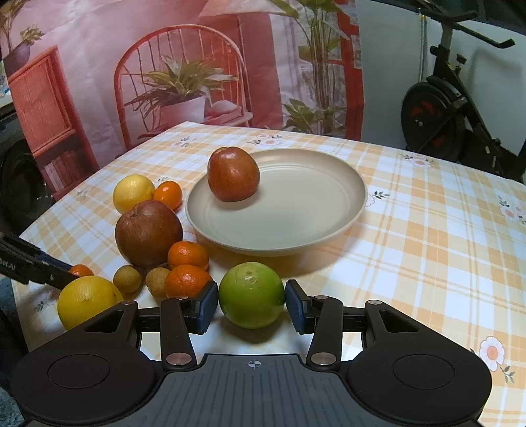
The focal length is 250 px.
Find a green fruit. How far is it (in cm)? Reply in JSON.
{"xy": [251, 294], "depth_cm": 12.8}
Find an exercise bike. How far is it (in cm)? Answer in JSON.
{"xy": [443, 118], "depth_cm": 80.1}
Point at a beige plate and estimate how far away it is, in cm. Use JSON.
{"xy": [328, 223], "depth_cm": 23.5}
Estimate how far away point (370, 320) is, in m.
0.073
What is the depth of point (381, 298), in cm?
16.7
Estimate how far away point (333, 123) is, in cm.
87.8
